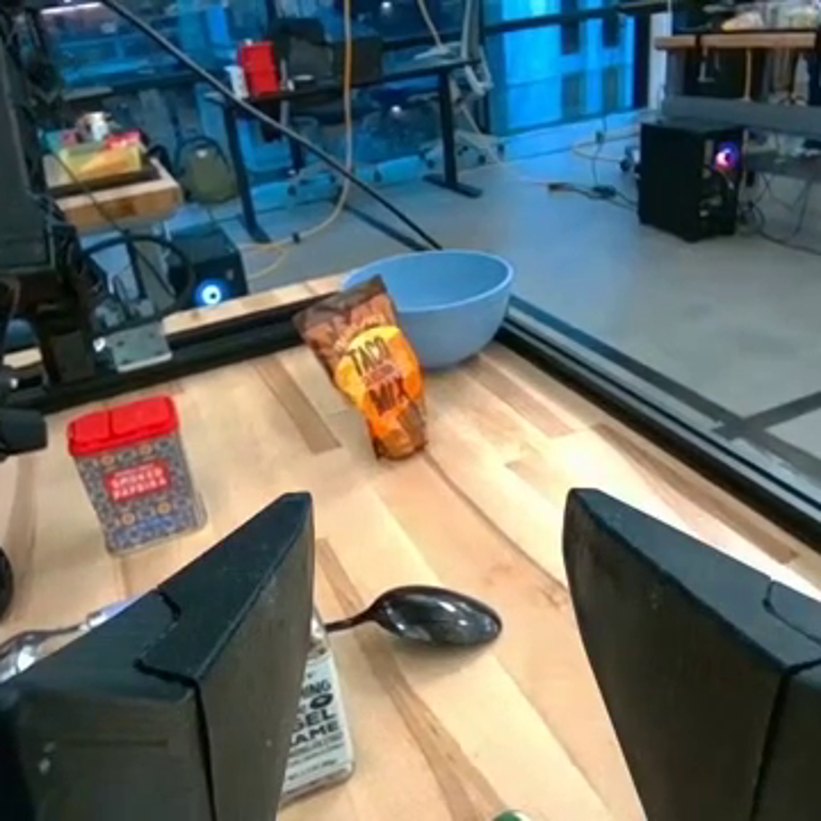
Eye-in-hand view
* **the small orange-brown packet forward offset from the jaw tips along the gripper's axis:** 399 mm
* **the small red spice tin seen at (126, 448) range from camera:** 445 mm
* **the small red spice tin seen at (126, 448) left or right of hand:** left
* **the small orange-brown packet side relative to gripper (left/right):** left
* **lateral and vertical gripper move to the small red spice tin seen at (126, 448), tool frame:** left by 166 mm, down by 125 mm
